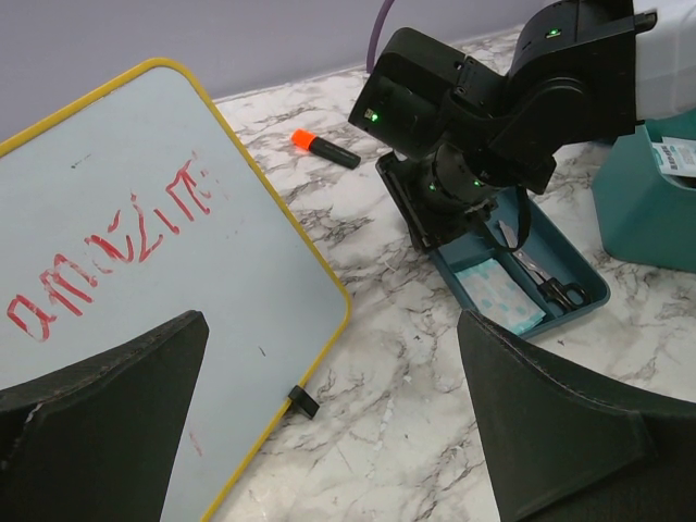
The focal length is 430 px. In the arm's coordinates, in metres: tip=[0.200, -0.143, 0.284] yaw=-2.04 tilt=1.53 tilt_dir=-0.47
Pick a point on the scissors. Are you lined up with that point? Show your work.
Scissors: at (571, 296)
Spot straight below the gripper: (333, 481)
Offset right in the image ≈ 0.266 m
Offset up in the image ≈ 0.189 m
Image right, in the arm's axes = (cos(yaw), sin(yaw)) = (cos(-2.04), sin(-2.04)) = (-0.452, -0.892)
Image up, in the arm's axes = (-sin(yaw), cos(yaw)) = (0.892, -0.452)
Move = offset right × image right + offset up × image up = 0.266 × (-0.452, -0.892) + 0.189 × (0.892, -0.452) = (0.048, -0.323) m
New position = tip + move = (0.200, -0.143) + (0.048, -0.323) = (0.248, -0.466) m
Distance to move = √(0.048² + (-0.323)²) = 0.327 m
Lined up (within 0.02 m)? 0.327 ≥ 0.02, so no
